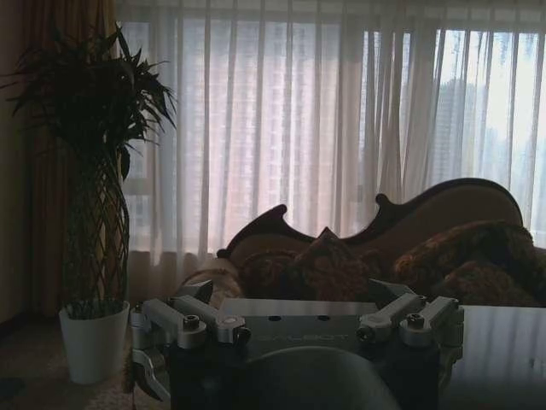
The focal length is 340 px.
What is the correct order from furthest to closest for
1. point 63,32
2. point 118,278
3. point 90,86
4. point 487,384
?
point 63,32
point 118,278
point 90,86
point 487,384

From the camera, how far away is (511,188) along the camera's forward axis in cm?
248.1

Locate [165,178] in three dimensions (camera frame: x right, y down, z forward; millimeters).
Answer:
(-791, -221, 2433)

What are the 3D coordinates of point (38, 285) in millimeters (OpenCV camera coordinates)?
(-1618, 522, 2277)

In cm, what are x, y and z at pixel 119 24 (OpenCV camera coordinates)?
(-107.6, -128.3, 230.7)

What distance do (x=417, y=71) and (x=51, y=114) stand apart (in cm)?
232.0

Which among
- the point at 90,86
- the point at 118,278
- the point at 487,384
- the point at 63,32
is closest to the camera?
the point at 487,384

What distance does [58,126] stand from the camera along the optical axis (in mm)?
1608

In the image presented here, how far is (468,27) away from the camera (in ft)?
7.91

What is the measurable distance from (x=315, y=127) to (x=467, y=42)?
1.28 m

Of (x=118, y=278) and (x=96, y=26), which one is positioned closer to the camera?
(x=118, y=278)

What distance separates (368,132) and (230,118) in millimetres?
994

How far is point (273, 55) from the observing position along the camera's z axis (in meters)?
2.38

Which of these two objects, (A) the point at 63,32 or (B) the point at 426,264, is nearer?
(B) the point at 426,264

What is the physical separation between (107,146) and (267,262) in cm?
98.7

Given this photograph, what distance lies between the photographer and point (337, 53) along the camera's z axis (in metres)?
2.38

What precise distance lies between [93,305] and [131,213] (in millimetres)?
883

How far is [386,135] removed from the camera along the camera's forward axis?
2.43 metres

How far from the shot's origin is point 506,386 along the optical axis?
0.38 m

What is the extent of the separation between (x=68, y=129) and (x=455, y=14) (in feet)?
8.64

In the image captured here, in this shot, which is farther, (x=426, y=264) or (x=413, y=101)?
(x=413, y=101)

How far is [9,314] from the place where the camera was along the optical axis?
216.1 centimetres

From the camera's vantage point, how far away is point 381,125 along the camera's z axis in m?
2.43
